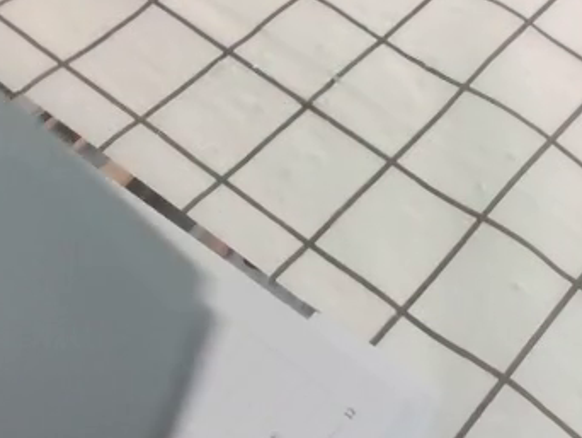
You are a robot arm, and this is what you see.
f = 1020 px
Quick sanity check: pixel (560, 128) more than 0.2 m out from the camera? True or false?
True.
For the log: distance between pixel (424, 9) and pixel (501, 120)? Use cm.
6.8 cm.
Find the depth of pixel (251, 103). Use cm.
40.1 cm.
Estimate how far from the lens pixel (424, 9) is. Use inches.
17.2 in.
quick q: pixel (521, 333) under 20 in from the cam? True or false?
True.
